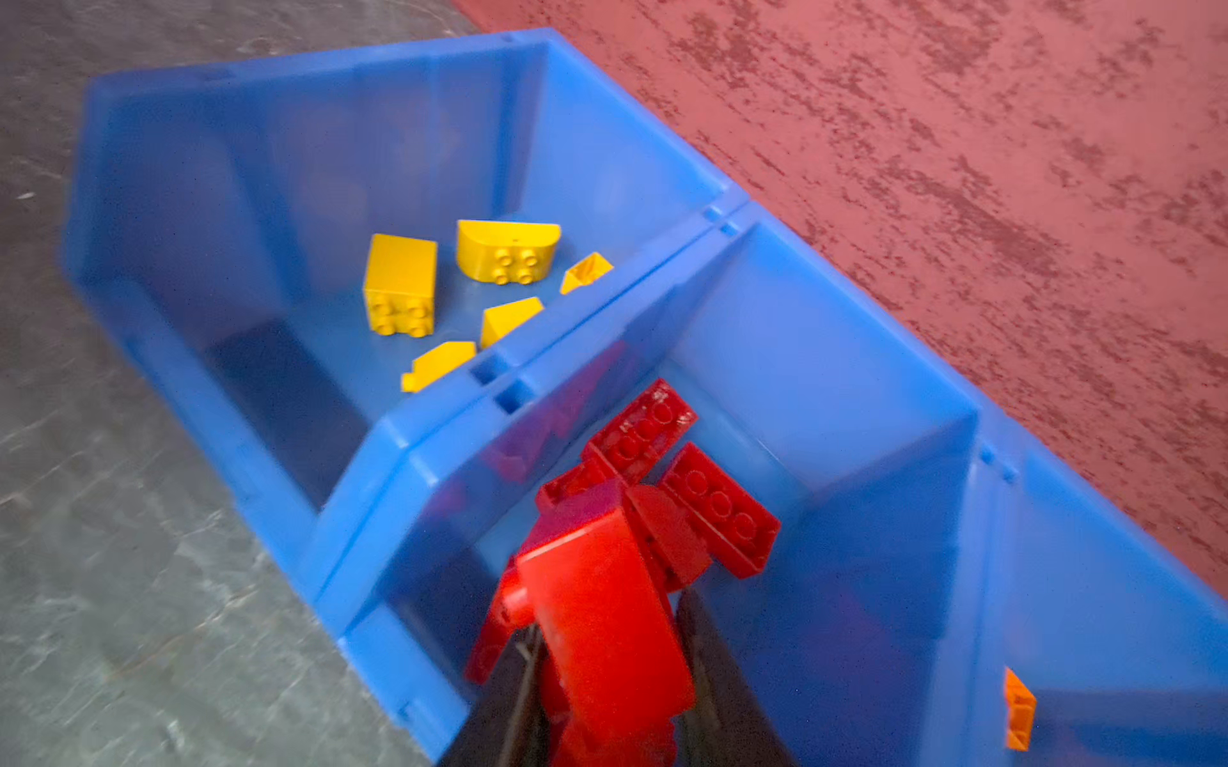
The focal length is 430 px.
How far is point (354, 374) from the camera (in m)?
0.224
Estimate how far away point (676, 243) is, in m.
0.186
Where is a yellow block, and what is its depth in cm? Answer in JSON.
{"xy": [398, 286], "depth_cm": 22.1}
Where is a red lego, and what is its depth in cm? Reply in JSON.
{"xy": [739, 528], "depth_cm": 22.8}
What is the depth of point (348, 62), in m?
0.177
